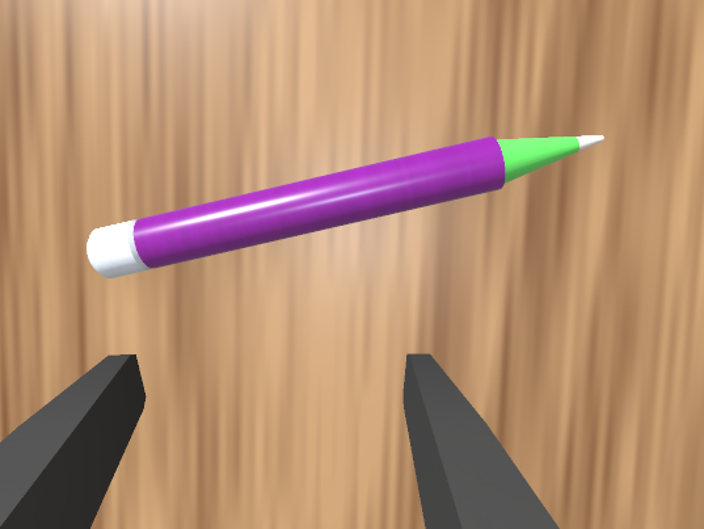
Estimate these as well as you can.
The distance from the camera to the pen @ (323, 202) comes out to 0.07 metres.
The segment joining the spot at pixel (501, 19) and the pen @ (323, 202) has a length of 0.05 metres.
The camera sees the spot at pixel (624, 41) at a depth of 0.08 metres.
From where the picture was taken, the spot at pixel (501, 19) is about 0.08 metres away.
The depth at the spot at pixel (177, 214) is 0.07 metres.
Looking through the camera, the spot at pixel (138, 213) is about 0.08 metres away.
